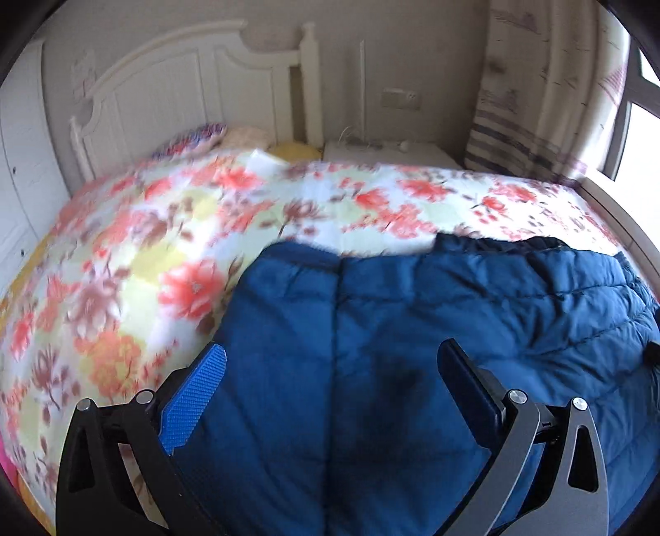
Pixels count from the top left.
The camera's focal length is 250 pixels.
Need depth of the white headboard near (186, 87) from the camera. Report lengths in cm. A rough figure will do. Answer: around 75 centimeters
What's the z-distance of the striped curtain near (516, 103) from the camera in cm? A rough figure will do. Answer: around 55 centimeters
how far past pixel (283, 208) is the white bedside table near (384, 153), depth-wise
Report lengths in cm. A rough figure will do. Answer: around 55 centimeters
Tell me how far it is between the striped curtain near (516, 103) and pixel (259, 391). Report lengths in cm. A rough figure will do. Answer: around 103 centimeters
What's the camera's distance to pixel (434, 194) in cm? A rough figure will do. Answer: around 35 centimeters
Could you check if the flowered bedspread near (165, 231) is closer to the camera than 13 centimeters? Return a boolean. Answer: false
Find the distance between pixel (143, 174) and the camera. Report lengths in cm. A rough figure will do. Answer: around 34 centimeters
